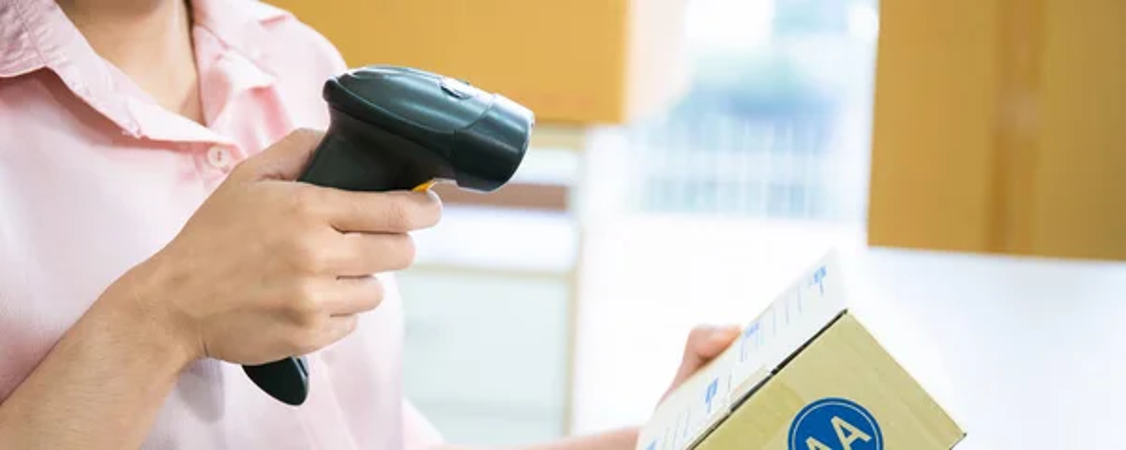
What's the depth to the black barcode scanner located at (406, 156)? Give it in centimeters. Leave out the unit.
84.6

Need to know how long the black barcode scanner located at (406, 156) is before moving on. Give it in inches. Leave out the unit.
6.7

